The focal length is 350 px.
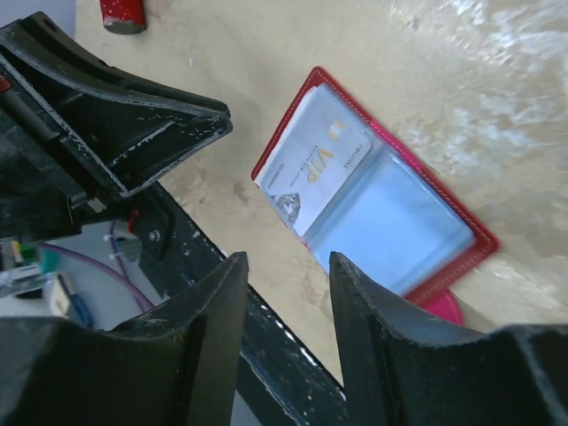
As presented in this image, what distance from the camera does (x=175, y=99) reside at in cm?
21.3

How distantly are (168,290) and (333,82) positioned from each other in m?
0.312

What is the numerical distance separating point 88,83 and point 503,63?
0.689 feet

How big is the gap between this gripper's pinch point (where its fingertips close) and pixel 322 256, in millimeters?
100

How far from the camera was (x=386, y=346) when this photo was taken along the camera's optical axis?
0.068 metres

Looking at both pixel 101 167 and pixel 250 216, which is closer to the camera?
pixel 101 167

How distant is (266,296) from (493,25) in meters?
0.248

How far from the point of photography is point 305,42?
0.775 ft

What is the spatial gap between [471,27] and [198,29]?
233mm

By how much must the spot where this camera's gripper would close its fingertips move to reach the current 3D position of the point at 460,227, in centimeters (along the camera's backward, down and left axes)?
(-2.9, -1.3, -8.9)

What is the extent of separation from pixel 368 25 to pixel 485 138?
9.5 centimetres

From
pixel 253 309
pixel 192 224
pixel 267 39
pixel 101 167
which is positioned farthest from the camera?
pixel 192 224

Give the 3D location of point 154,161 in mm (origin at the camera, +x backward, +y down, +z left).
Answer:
(-228, -37, 89)

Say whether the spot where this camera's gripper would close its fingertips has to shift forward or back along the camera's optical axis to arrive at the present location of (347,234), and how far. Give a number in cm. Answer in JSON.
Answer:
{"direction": "forward", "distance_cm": 7.9}

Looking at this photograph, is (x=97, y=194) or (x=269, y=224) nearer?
(x=97, y=194)

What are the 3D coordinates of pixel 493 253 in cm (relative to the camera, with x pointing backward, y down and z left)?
(-18.1, 1.8, -10.6)

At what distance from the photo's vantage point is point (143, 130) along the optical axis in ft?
0.701

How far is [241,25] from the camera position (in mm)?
273

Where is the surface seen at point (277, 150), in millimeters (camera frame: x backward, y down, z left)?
(-261, -51, 10)

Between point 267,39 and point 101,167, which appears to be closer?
point 101,167

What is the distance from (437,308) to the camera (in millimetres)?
200

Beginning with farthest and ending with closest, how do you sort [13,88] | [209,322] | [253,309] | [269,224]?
[253,309]
[269,224]
[13,88]
[209,322]

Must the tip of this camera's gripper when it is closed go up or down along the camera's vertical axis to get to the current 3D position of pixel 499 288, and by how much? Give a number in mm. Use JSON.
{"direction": "down", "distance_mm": 19}

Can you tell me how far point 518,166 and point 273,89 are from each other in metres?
0.172

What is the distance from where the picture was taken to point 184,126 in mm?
221

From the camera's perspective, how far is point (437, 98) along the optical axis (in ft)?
0.614

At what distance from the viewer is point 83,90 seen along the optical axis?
0.595 feet
